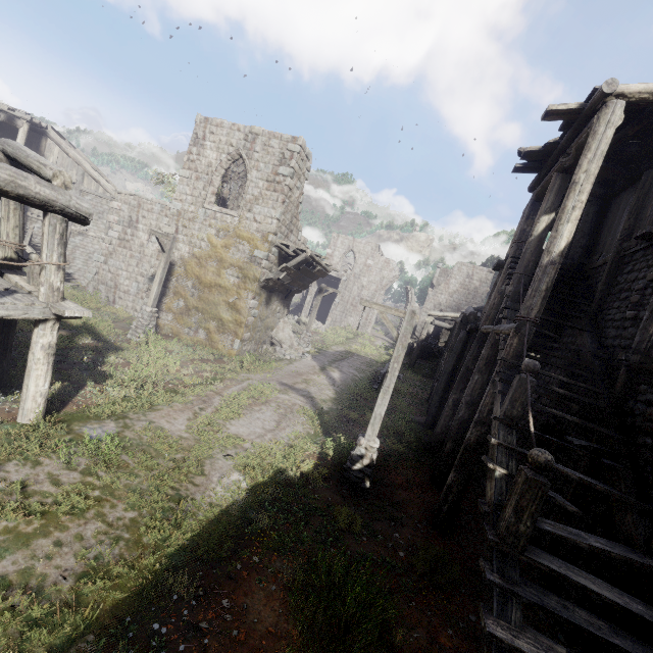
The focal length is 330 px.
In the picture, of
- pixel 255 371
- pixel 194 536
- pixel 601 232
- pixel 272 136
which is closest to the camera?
pixel 194 536

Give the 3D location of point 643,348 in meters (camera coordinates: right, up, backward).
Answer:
(6.25, -0.43, -6.44)

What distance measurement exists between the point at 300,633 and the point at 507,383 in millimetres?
5555

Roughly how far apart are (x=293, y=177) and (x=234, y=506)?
1469 cm

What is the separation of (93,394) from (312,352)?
14.5 meters

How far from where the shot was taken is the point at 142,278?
19.1 metres

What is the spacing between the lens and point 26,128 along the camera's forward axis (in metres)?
20.0

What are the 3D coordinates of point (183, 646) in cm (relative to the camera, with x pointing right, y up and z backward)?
(-163, -363, -371)

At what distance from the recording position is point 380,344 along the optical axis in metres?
34.2

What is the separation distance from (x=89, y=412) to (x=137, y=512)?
384 centimetres

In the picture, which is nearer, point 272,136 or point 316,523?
point 316,523

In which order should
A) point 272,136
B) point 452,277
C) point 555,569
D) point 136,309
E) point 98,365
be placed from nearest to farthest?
point 555,569
point 98,365
point 272,136
point 136,309
point 452,277

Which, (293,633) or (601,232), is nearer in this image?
(293,633)

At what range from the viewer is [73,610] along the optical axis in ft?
12.2

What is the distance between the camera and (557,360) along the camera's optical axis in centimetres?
1019

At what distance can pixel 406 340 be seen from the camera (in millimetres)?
8312

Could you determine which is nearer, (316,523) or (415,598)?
(415,598)

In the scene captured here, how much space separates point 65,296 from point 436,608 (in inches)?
931

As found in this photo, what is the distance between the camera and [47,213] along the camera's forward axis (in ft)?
21.9

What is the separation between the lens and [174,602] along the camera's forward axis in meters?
4.34

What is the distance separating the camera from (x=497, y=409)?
21.2ft

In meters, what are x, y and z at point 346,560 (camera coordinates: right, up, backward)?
(0.33, -3.94, -5.49)

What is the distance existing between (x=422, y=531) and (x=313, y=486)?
268cm
